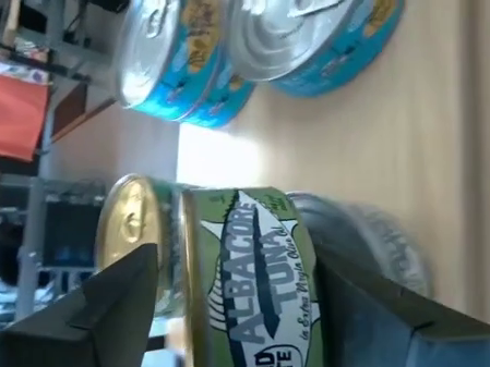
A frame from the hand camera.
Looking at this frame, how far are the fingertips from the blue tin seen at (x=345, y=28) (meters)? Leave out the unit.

0.106

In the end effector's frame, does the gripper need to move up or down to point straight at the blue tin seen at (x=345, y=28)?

up

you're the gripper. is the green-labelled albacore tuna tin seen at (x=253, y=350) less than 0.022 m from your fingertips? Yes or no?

No.

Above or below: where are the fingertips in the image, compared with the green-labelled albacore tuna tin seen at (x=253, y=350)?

Above.

